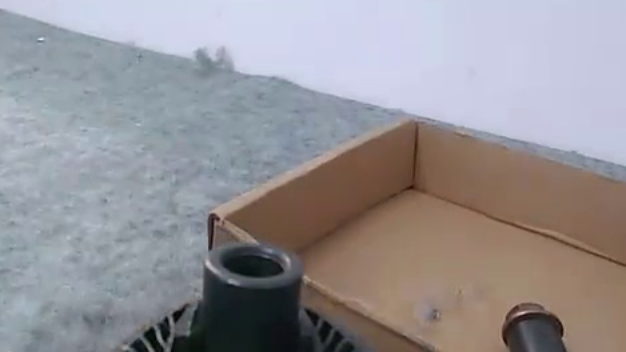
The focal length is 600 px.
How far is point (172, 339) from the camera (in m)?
0.106
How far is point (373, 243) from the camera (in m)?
0.297
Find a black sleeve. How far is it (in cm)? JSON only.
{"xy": [248, 314], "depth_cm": 10.4}
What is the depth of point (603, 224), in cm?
29.4
